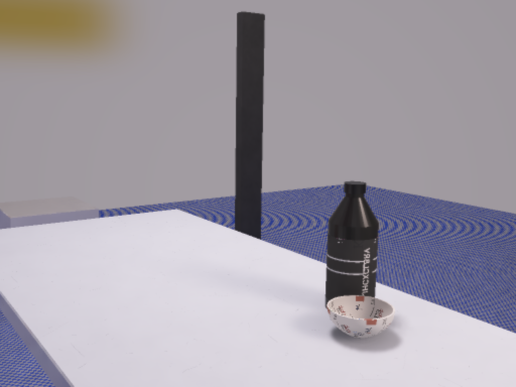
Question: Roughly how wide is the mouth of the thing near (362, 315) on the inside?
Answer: 8 centimeters

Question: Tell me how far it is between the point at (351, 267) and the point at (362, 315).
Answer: 6 centimeters

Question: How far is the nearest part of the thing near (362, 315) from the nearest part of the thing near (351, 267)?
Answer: 1 centimeter

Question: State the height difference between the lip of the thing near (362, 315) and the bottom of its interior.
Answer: 3 centimeters

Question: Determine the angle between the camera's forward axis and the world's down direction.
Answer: 80 degrees

